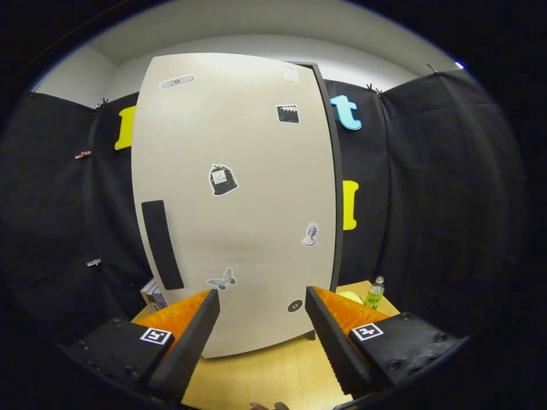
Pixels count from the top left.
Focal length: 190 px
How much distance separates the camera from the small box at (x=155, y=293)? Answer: Its depth is about 43.6 centimeters.
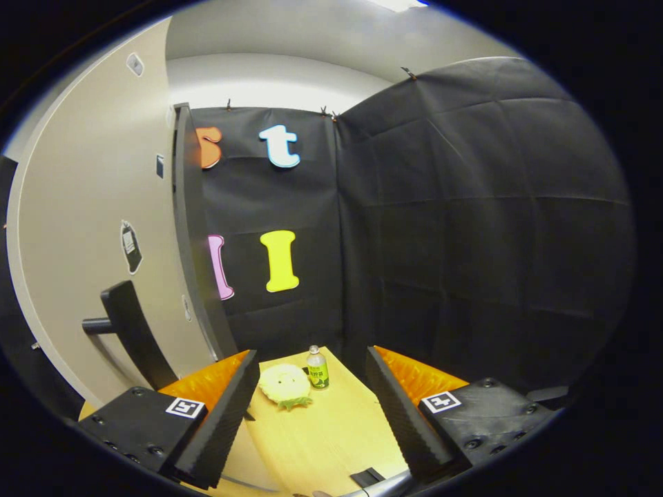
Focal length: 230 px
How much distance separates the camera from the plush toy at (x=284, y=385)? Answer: Its depth is about 56.6 centimeters.
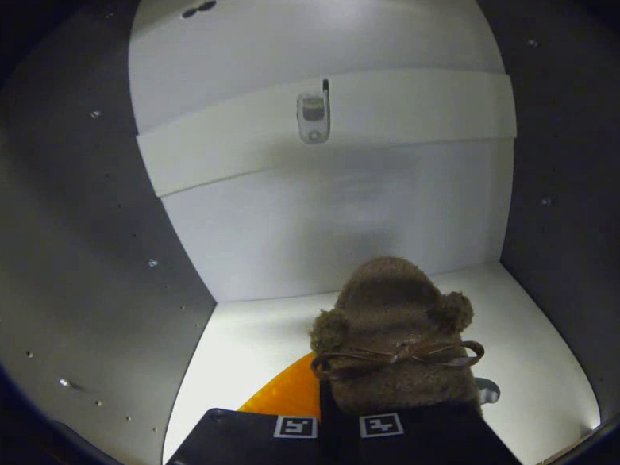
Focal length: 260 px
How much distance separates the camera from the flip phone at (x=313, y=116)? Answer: Its depth is about 17.7 centimeters.
